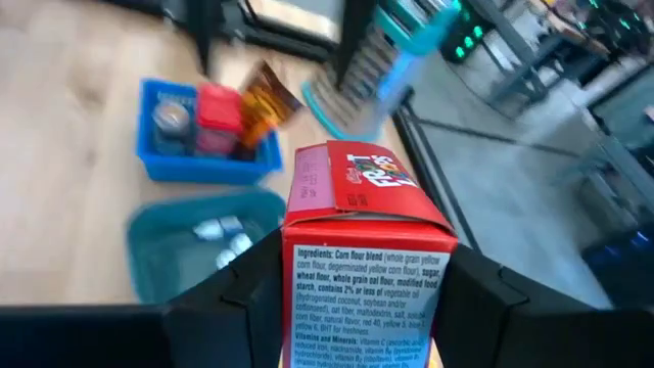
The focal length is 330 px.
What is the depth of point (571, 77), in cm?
325.0
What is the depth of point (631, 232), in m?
2.148
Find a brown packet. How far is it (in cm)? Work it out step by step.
Pixel: (269, 103)
Endpoints: (241, 90), (274, 128)
Apparent span = √((274 - 241)² + (128 - 90)²) = 50 px
Real span ≈ 6.4 cm
Distance from the camera = focal length · real span / apparent span = 330 · 6.4 / 50 = 42.2 cm
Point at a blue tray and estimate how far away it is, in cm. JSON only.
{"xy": [169, 168], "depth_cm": 35.0}
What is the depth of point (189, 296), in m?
0.061
